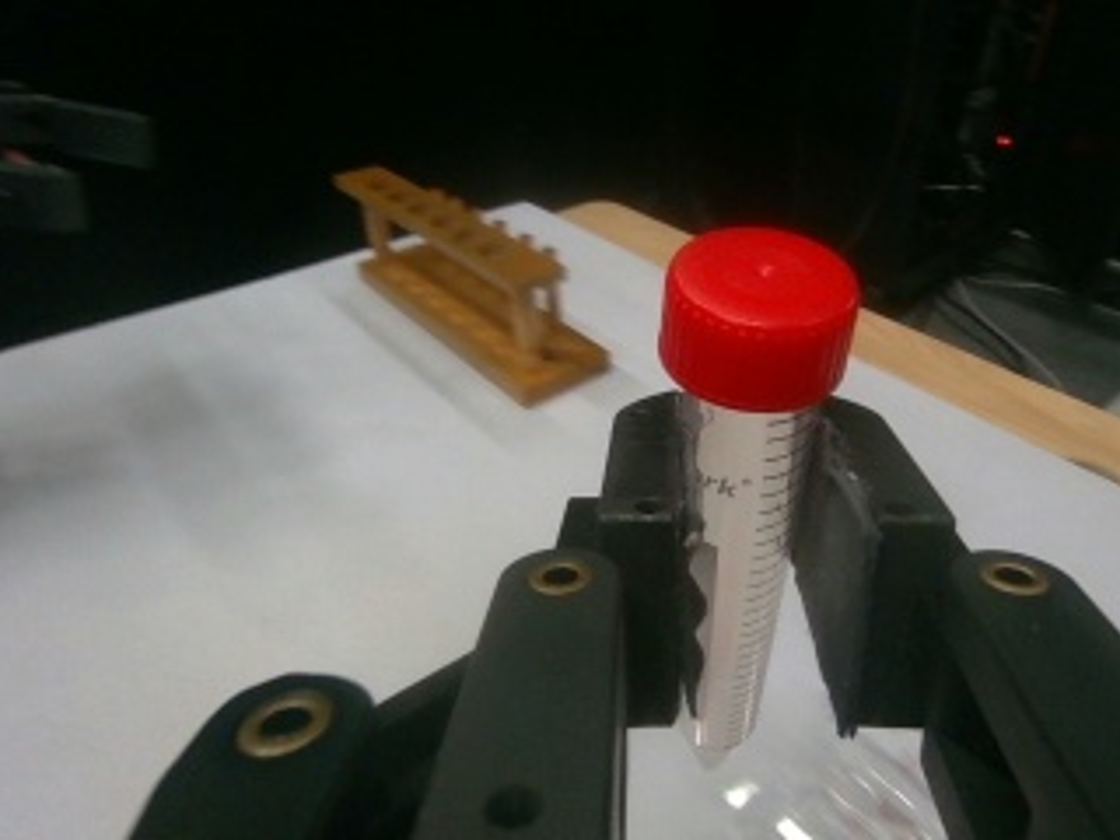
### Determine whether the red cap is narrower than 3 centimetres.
yes

